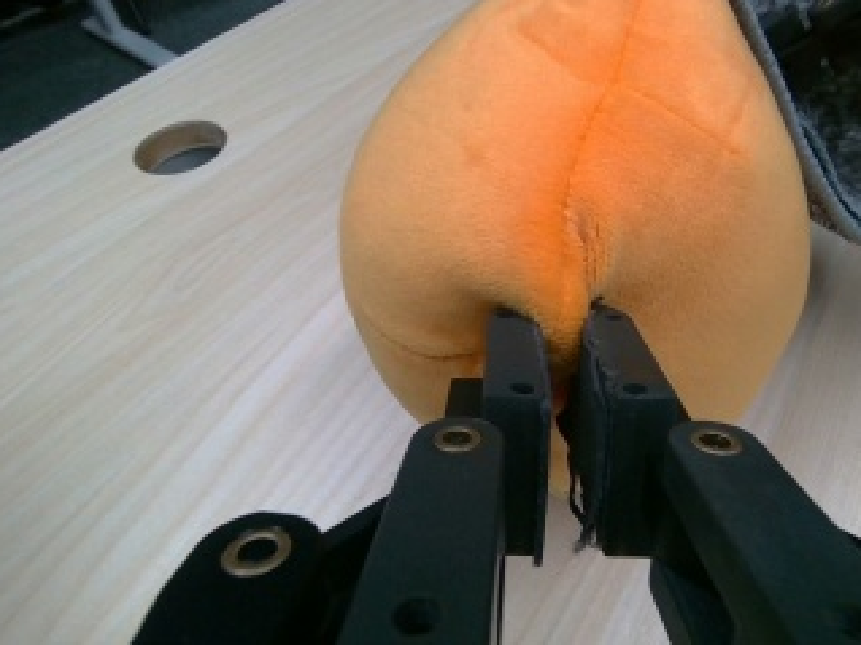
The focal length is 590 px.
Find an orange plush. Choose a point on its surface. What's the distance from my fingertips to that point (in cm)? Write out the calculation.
Where the fingertips would meet: pixel (554, 360), depth ≈ 11.4 cm
Orange plush: pixel (573, 179), depth ≈ 12.6 cm
Ahead = object depth - fingertip depth = 12.6 - 11.4 = 1.2 cm
Right of the fingertips ≈ 0.5 cm
Down from the fingertips ≈ -3.8 cm
Distance = √(ahead² + right² + down²) = √(1.2² + 0.5² + (-3.8)²) = 4.0 cm
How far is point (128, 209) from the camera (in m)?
0.293
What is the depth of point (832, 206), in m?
0.181
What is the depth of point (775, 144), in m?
0.123
